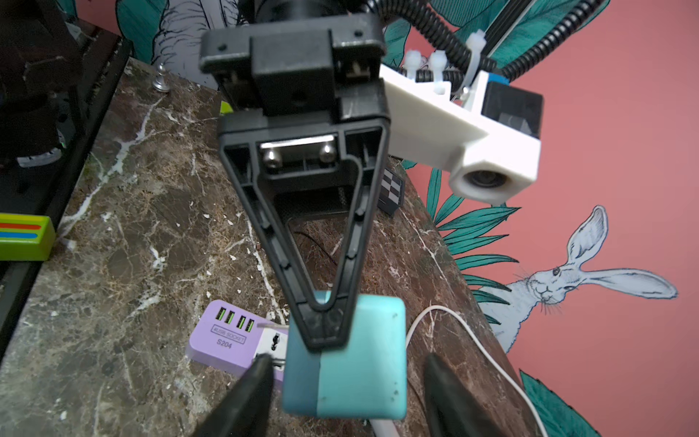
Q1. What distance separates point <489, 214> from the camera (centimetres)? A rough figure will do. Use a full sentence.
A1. Point <489, 214> sits 61 cm from the camera.

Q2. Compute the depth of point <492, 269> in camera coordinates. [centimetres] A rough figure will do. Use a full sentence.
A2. From where the picture was taken, point <492, 269> is about 59 cm away.

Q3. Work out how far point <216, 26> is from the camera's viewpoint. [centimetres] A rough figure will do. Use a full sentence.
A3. Relative to the camera, point <216, 26> sits at a depth of 47 cm.

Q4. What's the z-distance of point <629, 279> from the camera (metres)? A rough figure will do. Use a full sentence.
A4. The estimated depth of point <629, 279> from the camera is 0.42 m.

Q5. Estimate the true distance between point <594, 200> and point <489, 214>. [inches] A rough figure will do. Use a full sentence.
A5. Going straight from point <594, 200> to point <489, 214> covers 7 in.

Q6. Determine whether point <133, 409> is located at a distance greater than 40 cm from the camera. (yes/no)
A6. no

